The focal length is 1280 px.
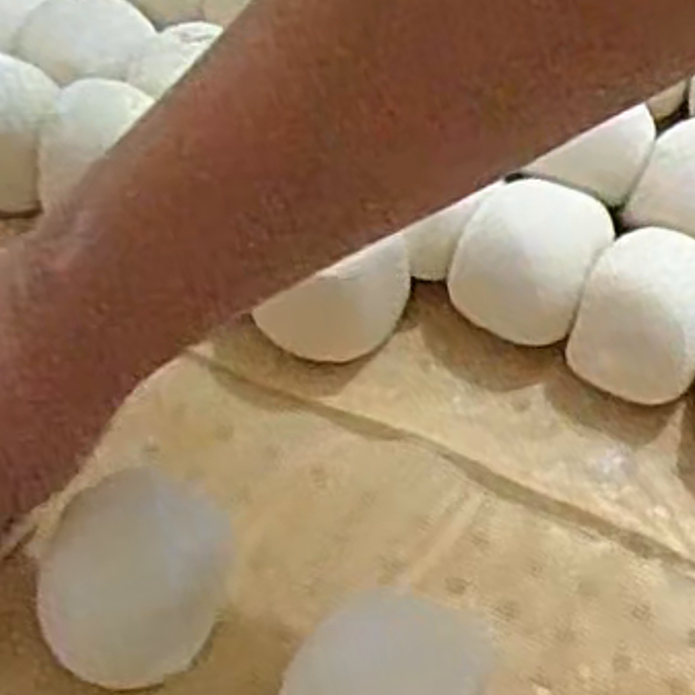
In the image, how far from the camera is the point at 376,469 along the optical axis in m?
0.46

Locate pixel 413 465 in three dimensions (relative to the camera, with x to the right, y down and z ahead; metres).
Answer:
(0.024, 0.043, 0.463)

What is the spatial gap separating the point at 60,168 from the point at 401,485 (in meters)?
0.18

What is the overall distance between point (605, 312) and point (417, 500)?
96mm

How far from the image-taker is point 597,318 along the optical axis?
1.514ft

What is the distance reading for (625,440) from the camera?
0.47 m

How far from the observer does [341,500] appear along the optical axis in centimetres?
45.3

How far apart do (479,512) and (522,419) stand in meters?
0.04

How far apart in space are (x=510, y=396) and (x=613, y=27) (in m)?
0.23

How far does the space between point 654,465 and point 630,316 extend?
0.06m

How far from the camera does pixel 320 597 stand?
1.414 ft

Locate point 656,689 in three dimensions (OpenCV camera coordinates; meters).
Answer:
(0.101, 0.112, 0.408)

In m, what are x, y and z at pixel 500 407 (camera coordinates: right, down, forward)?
(0.058, 0.023, 0.481)

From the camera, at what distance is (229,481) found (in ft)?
1.49

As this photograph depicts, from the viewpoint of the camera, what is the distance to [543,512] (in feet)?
1.48

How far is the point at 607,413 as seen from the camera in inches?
18.90

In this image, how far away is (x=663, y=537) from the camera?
44.6 cm
